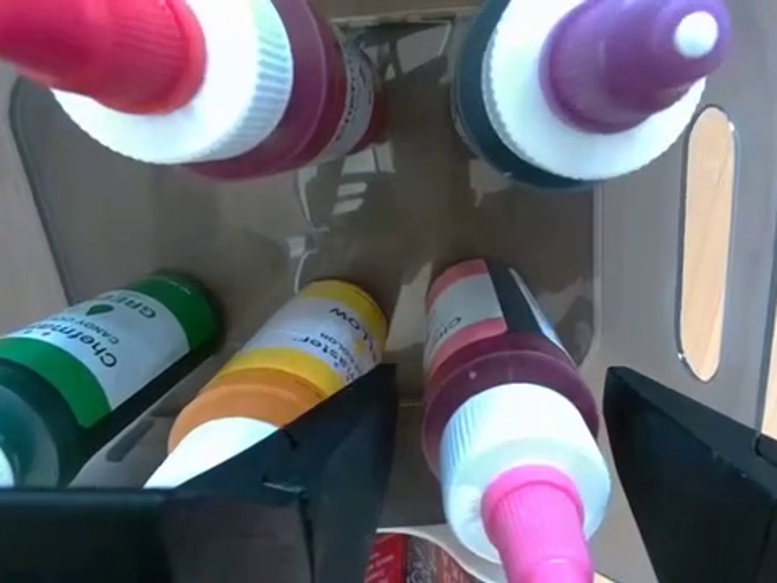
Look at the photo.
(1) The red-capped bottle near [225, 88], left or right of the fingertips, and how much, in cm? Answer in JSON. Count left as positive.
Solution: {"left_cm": 3.8}
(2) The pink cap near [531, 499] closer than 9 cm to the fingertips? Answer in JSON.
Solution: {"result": true}
